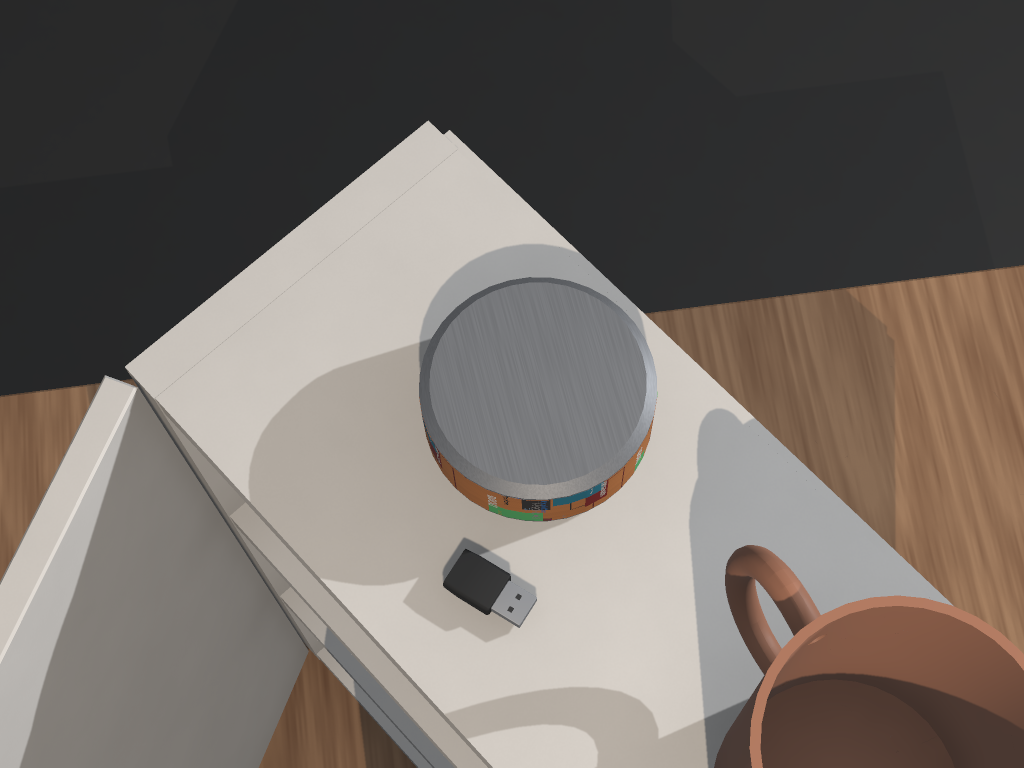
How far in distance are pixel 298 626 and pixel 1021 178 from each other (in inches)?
54.00

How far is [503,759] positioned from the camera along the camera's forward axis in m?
0.56

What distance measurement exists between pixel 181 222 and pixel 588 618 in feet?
5.08

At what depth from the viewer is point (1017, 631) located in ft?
3.49

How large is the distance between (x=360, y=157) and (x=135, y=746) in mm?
1376

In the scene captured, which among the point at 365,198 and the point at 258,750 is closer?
the point at 365,198

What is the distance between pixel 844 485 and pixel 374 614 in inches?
23.16

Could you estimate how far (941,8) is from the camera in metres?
2.13

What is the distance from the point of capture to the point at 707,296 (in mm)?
1986

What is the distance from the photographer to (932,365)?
1132 millimetres

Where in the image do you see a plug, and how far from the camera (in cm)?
(488,588), 57.5 cm

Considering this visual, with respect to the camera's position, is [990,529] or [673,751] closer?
[673,751]

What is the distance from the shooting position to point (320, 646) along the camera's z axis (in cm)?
104.1

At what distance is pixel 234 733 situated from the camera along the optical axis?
0.94 meters

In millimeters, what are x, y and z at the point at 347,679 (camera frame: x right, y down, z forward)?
(-105, 189, 1041)

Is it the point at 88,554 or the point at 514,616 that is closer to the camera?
the point at 514,616

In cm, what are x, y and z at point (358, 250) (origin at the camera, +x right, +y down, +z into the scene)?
(-6.0, -5.2, 63.4)

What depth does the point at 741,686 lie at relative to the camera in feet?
1.87
